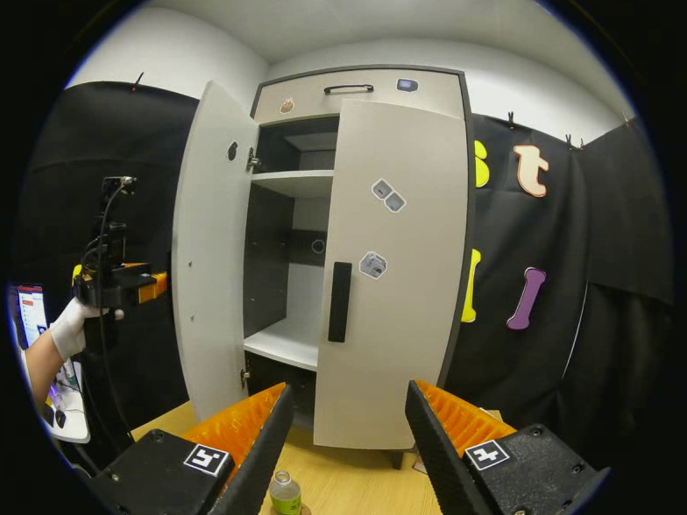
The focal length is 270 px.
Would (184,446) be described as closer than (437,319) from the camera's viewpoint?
Yes

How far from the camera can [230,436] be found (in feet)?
0.254

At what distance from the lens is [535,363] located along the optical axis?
2.773 ft

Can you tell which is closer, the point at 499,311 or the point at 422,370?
the point at 422,370

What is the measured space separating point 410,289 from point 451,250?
10.9 centimetres

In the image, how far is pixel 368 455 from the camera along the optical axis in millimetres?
524

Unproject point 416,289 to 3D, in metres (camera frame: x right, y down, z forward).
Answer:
(0.127, 0.060, 0.445)

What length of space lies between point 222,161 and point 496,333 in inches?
44.75

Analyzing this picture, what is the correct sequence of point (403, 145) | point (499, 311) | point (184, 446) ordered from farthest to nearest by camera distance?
point (499, 311) > point (403, 145) > point (184, 446)

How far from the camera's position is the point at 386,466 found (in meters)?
0.475

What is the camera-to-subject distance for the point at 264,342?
64.0 cm

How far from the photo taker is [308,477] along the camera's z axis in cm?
41.4

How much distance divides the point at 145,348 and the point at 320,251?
2.576ft

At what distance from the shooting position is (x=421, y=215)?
441 millimetres

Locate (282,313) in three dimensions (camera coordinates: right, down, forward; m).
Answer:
(-0.196, 0.198, 0.820)

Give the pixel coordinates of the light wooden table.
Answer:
(366,511)

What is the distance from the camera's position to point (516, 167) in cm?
89.1

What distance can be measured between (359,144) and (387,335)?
392 millimetres
